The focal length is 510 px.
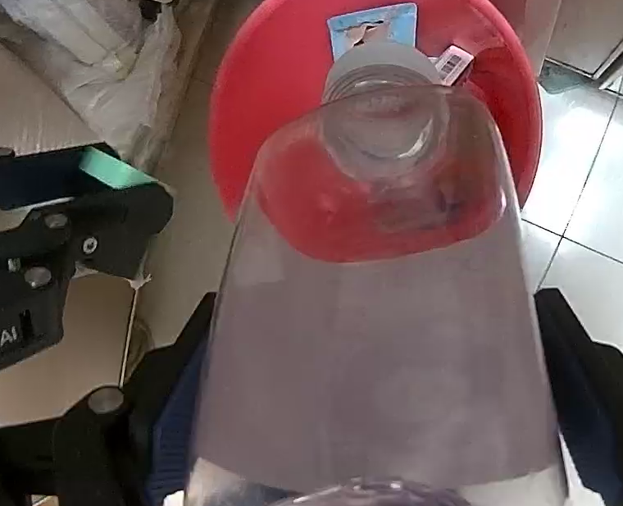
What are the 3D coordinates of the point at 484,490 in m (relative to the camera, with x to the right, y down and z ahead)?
(0.027, 0.041, 0.074)

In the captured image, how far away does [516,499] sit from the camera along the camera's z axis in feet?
0.236

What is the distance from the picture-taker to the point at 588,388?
77mm

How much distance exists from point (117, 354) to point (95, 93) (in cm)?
29.5

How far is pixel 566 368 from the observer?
86 millimetres

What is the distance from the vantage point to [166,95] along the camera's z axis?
18.56 inches

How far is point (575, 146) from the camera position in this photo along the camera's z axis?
0.466 meters

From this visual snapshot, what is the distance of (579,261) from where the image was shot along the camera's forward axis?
1.566ft

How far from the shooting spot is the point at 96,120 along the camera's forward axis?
0.456 meters

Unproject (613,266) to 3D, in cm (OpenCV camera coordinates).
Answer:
(31.8, 2.5, 46.4)

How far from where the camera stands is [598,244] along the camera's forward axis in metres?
0.467

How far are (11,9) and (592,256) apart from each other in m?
0.608

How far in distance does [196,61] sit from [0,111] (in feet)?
0.674

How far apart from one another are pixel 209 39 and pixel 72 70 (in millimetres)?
144

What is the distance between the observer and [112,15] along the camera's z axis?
1.237 feet

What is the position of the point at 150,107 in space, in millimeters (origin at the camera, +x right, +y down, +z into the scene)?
(-162, -136, 461)
